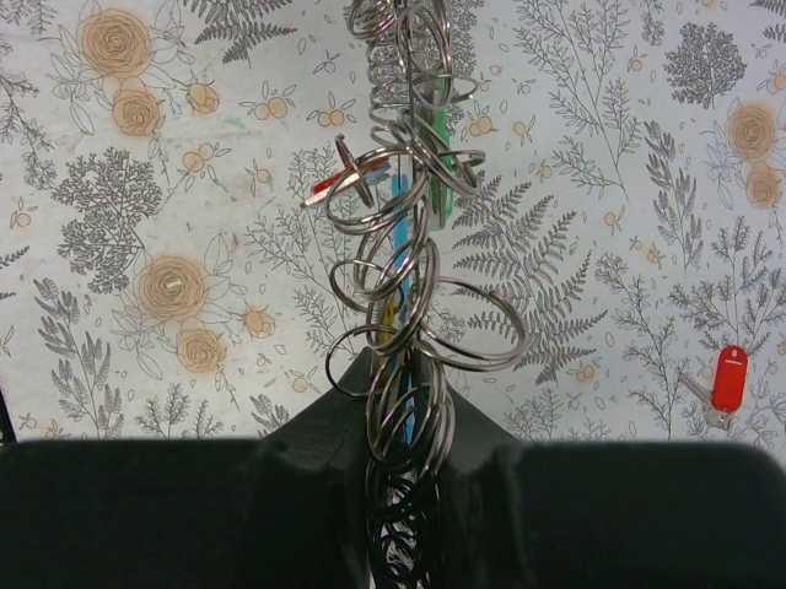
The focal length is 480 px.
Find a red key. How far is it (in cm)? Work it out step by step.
Location: (732, 362)
Edge pixels: (724, 411), (736, 346)
Span in the image = sqrt((736 - 724)^2 + (411 - 346)^2) = 66 px
Physical span: about 4.8 cm
Depth = focal length * physical span / span in the image = 480 * 4.8 / 66 = 34.9 cm
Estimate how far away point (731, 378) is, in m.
0.35
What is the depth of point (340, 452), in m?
0.07
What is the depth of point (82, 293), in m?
0.28
